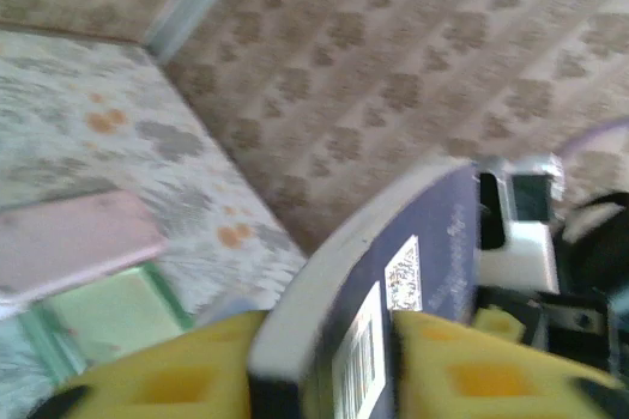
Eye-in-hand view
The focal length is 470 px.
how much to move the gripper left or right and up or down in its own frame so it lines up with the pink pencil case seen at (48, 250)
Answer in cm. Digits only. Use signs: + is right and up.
(-25.5, -18.9)

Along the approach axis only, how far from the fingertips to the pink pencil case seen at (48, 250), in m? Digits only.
0.278

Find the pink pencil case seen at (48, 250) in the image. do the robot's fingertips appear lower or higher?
lower

